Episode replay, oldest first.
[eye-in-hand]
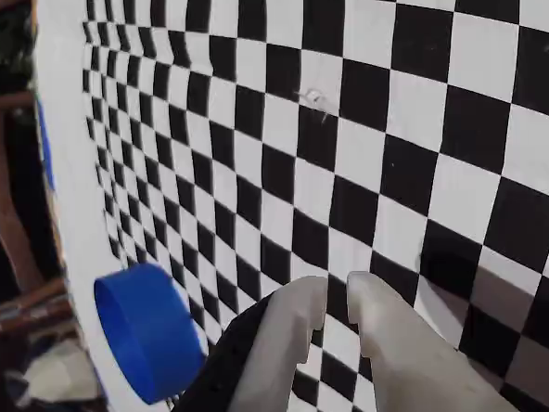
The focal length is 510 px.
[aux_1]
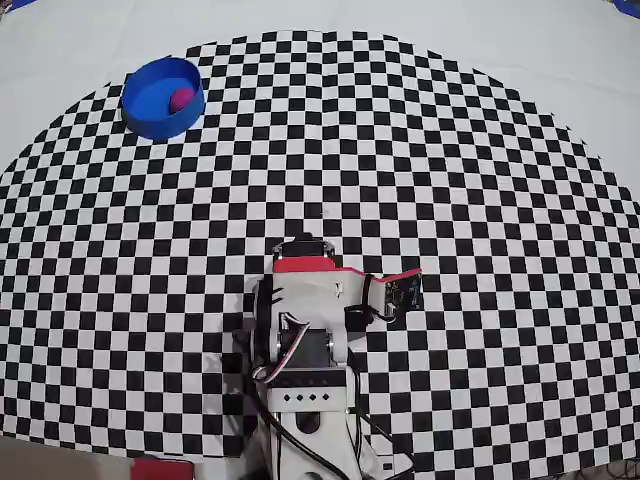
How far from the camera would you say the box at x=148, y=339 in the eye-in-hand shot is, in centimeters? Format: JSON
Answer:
{"value_cm": 29.8}
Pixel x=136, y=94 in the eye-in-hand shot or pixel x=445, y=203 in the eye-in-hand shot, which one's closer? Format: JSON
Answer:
{"value": "pixel x=445, y=203 in the eye-in-hand shot"}
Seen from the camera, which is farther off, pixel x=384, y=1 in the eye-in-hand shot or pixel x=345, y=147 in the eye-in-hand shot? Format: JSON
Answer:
{"value": "pixel x=345, y=147 in the eye-in-hand shot"}
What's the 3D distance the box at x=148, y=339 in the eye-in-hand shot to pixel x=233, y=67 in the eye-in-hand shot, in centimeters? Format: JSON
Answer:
{"value_cm": 18.0}
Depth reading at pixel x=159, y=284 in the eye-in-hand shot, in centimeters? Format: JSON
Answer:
{"value_cm": 32.3}
